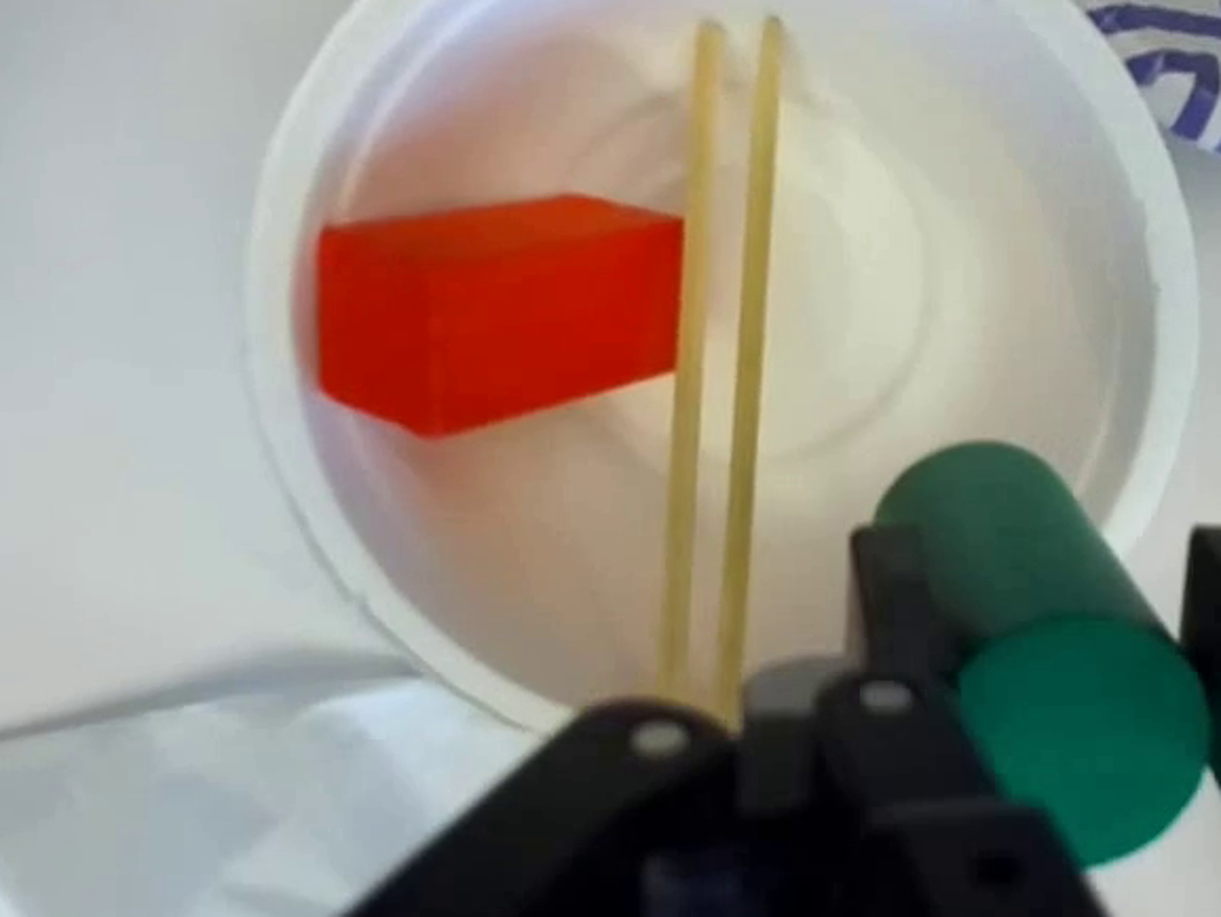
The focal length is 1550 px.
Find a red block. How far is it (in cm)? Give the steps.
Position in the image: (499, 307)
Edges: (317, 340), (679, 292)
Size in the image = sqrt((679 - 317)**2 + (340 - 292)**2) = 365 px
Actual size ~ 6.4 cm
Distance = focal length * actual size / size in the image = 1550 * 6.4 / 365 = 27.2 cm
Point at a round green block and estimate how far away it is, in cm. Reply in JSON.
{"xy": [1082, 702], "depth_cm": 16.2}
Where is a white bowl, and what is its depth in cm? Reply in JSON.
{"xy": [987, 290], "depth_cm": 29.4}
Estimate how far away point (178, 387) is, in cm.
31.3
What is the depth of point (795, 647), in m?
0.292
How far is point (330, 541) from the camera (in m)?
0.258
